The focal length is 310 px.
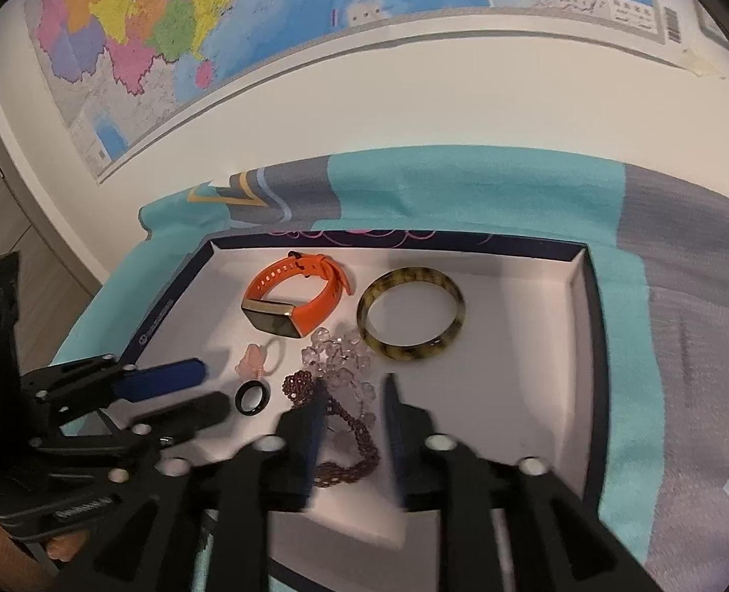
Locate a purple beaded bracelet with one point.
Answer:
(365, 463)

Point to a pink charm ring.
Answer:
[255, 360]

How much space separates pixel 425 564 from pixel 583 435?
0.084 metres

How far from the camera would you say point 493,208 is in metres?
0.222

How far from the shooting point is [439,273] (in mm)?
176

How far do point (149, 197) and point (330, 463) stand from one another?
0.552m

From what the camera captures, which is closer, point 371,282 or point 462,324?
point 462,324

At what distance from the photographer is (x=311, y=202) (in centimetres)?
29.7

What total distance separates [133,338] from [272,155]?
227 millimetres

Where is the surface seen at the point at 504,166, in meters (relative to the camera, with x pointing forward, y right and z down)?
(0.200, 0.105, -0.098)

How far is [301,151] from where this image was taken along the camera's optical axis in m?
0.280

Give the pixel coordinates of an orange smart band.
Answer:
[295,299]

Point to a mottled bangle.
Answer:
[411, 314]

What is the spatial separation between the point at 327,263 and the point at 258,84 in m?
0.200

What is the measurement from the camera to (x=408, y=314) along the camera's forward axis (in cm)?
17.5

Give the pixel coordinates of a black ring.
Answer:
(251, 398)

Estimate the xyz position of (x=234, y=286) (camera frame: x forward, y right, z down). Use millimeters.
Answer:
(244, -110, -9)

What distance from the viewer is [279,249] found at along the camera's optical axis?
0.233 meters

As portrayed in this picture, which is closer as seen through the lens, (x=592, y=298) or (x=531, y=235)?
(x=592, y=298)

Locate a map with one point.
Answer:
(160, 38)

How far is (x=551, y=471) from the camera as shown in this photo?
60 millimetres

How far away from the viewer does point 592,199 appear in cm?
17.7

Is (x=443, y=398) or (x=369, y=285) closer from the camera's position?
(x=443, y=398)
